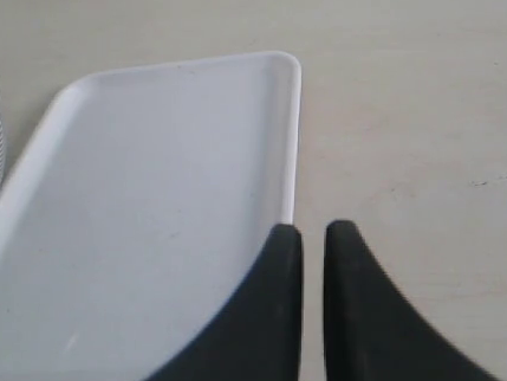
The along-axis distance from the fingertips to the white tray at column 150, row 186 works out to 24.3 cm.
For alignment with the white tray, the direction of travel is left.
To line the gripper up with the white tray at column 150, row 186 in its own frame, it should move 10.4 cm to the left and 11.1 cm down.
